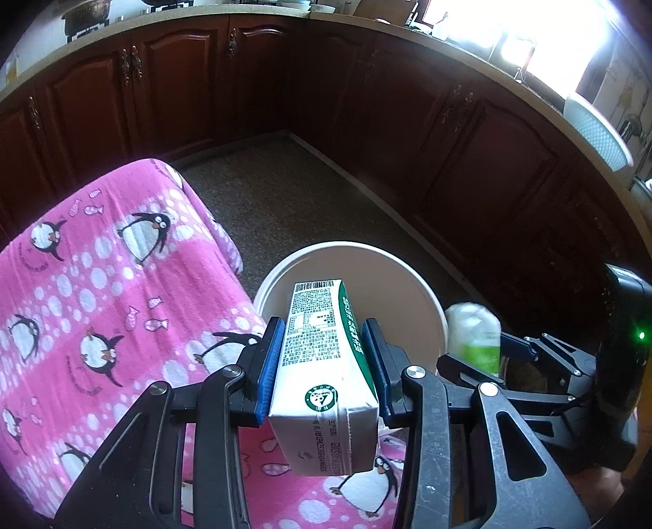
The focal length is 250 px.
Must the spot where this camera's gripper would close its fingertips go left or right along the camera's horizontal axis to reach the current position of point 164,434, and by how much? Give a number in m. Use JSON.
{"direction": "left", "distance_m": 0.044}

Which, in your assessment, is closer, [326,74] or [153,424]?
[153,424]

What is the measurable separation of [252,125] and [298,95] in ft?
0.948

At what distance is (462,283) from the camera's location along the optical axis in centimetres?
95.0

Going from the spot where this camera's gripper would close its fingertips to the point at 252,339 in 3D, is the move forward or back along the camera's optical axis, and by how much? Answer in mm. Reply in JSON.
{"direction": "forward", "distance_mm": 47}

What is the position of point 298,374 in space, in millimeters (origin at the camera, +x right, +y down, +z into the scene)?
(-8, 37, 79)

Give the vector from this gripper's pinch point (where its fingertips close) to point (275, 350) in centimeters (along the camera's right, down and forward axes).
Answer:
(-1.8, -0.2, -3.6)

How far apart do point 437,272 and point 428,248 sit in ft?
0.351

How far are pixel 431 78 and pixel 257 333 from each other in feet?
2.994

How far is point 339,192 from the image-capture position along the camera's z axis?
114.9cm

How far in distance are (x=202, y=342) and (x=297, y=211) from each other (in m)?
0.916

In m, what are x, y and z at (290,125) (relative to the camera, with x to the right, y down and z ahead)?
(-0.183, -0.803, 1.258)

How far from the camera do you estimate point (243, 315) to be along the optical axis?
0.185 metres

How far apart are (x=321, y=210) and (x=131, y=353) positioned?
974 millimetres

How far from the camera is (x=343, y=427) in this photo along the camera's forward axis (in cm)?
6.3

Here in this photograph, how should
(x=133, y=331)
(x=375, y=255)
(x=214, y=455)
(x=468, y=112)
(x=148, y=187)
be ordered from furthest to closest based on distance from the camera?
1. (x=468, y=112)
2. (x=375, y=255)
3. (x=148, y=187)
4. (x=133, y=331)
5. (x=214, y=455)

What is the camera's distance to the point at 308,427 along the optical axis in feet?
0.209

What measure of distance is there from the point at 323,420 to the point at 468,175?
0.901m

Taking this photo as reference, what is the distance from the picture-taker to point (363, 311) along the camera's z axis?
1.517 feet

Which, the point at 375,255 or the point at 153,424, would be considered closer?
the point at 153,424

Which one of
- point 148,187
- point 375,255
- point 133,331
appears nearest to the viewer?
point 133,331

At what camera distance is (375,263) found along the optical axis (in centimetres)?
38.2

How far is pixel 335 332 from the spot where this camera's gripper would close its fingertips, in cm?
3.0

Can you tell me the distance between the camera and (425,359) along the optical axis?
0.336 metres

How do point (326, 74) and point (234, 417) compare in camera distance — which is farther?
point (326, 74)

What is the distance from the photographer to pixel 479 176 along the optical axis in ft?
2.267

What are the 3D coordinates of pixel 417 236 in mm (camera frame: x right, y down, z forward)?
(411, -130, 1032)
